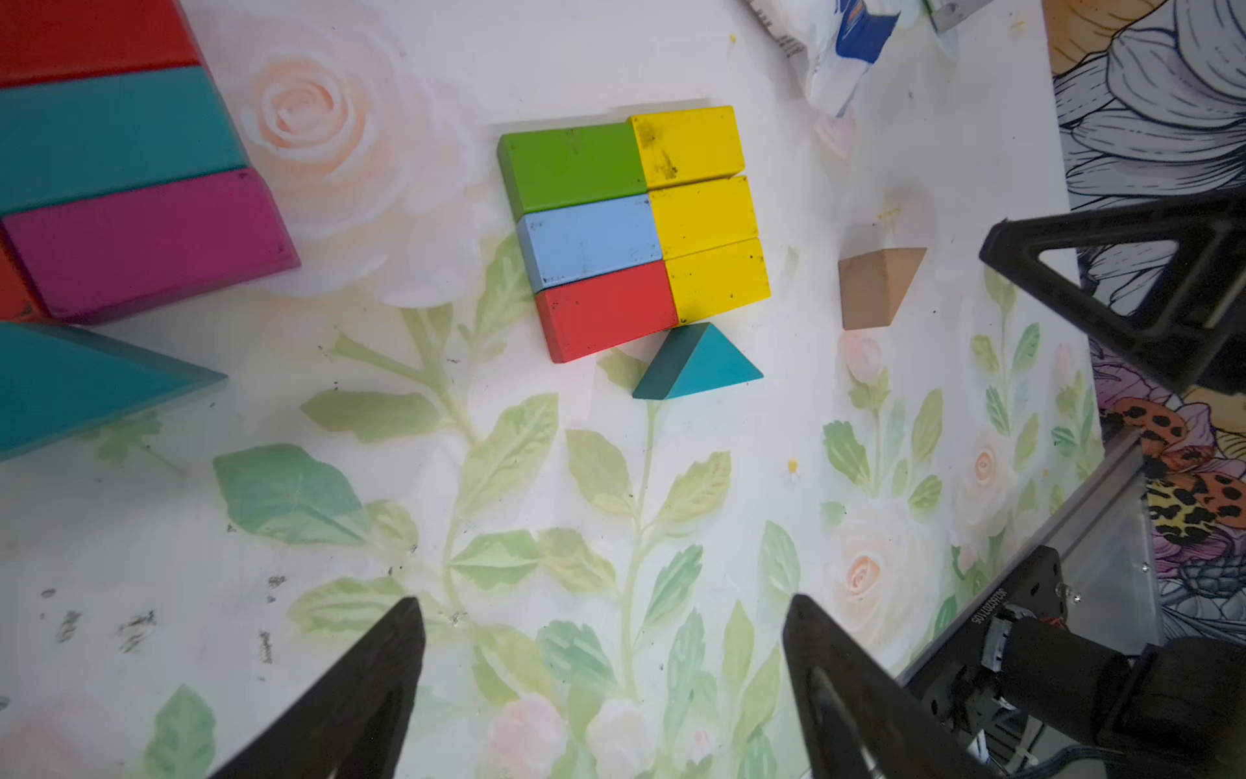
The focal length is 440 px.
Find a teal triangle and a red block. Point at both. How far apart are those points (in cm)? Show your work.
Teal triangle: pixel (697, 369), depth ≈ 19.5 cm
Red block: pixel (605, 309), depth ≈ 19.2 cm
Gap across the image ≈ 4.8 cm
Depth gap = 19.5 - 19.2 = 0.3 cm
Distance = √(gap across the image² + depth gap²) = √(4.8² + 0.3²) = 4.8 cm
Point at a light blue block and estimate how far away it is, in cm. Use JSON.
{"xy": [591, 235], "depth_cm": 19.0}
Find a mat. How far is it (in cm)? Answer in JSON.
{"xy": [540, 506], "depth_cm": 19.5}
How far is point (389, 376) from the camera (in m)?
0.170
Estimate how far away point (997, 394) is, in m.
0.347
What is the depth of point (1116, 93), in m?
0.400
